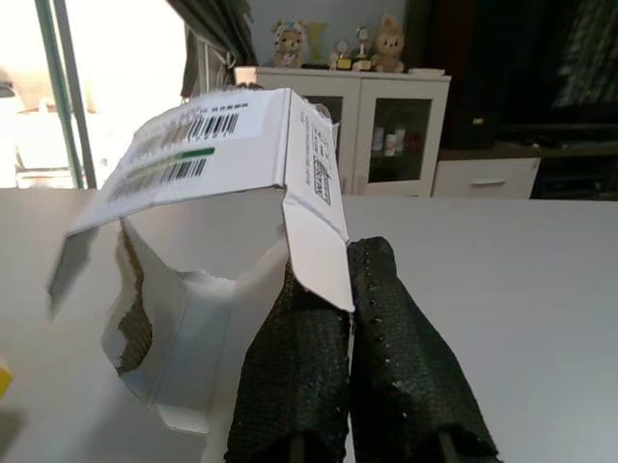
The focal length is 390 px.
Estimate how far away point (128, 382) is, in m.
0.13
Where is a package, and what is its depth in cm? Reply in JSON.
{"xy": [238, 140], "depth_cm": 10.3}
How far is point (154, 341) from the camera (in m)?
0.14
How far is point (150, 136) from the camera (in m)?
0.12
